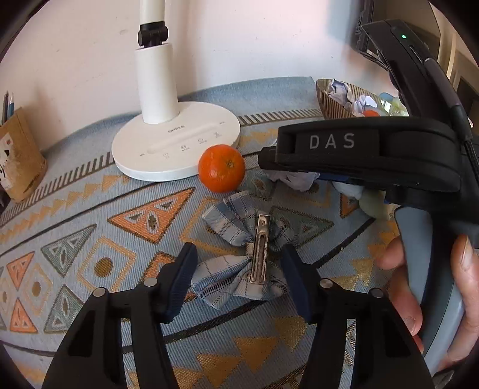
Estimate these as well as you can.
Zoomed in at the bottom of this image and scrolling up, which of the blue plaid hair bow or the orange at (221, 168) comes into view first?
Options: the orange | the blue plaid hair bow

the blue plaid hair bow

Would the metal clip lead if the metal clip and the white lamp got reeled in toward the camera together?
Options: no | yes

yes

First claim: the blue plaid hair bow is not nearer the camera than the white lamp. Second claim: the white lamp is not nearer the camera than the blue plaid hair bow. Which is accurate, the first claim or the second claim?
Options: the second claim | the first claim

the second claim

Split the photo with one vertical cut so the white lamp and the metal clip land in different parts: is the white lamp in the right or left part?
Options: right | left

left

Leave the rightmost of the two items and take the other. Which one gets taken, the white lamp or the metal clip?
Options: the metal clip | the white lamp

the white lamp

